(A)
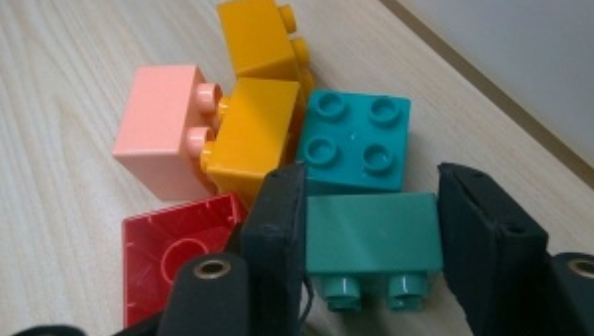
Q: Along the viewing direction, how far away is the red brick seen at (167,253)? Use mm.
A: 116 mm
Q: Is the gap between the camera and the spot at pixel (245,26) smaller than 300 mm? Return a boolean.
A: True
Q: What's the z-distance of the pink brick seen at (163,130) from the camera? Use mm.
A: 122 mm
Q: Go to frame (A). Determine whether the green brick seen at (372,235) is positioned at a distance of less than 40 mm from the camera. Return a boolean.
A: False
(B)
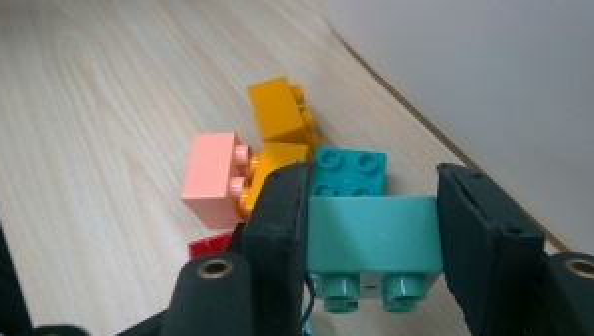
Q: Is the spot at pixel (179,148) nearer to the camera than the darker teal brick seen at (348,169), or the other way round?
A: The darker teal brick seen at (348,169)
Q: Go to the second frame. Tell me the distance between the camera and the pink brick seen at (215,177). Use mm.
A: 178 mm
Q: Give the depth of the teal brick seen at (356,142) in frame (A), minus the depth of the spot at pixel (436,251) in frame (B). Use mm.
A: 42 mm
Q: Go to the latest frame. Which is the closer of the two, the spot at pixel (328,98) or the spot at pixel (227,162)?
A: The spot at pixel (227,162)
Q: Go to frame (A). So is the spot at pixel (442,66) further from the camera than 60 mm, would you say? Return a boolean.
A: True
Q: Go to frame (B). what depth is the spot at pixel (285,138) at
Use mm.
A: 185 mm
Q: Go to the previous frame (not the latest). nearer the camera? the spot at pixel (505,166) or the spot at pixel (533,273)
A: The spot at pixel (533,273)
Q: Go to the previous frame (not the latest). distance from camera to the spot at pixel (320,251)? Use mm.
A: 88 mm
